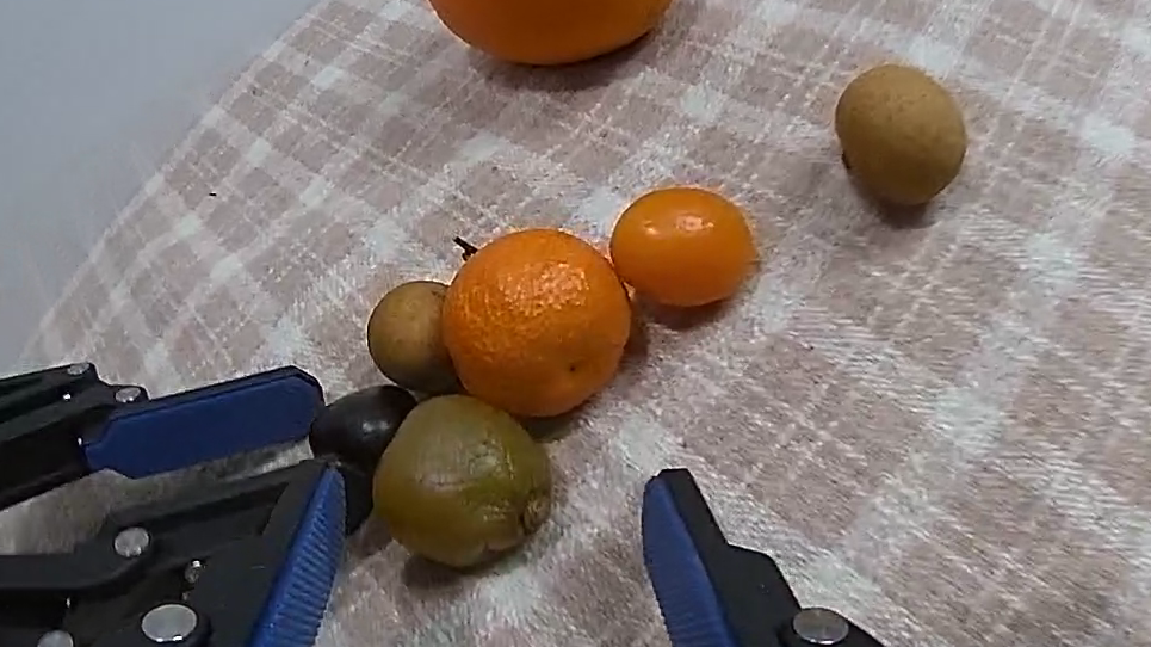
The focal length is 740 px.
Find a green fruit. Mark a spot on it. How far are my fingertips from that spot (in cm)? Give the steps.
Where the fingertips would meet: pixel (492, 499), depth ≈ 12.9 cm
Green fruit: pixel (464, 481), depth ≈ 12.9 cm
Forward = object depth - fingertip depth = 12.9 - 12.9 = 0.0 cm
Right of the fingertips ≈ -0.5 cm
Down from the fingertips ≈ -0.4 cm
Distance = √(forward² + right² + down²) = √(0.0² + (-0.5)² + (-0.4)²) = 0.6 cm
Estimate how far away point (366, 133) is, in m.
0.239
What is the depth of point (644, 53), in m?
0.197
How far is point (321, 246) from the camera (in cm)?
21.8
